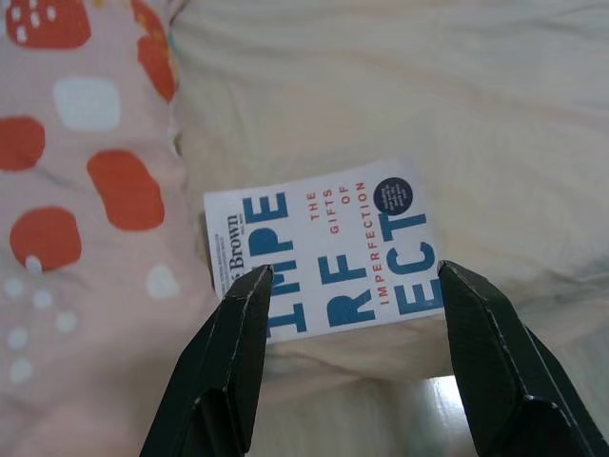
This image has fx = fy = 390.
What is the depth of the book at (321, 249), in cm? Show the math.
True size ≈ 13.8 cm
Edges: (309, 179), (337, 332)
Size in pixels = √((337 - 309)² + (332 - 179)²) = 156 px
Distance from the camera = focal length × true size / size in pixels = 390 × 13.8 / 156 = 34.5 cm
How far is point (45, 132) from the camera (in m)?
0.278
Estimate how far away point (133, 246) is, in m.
0.272
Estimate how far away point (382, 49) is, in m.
0.448
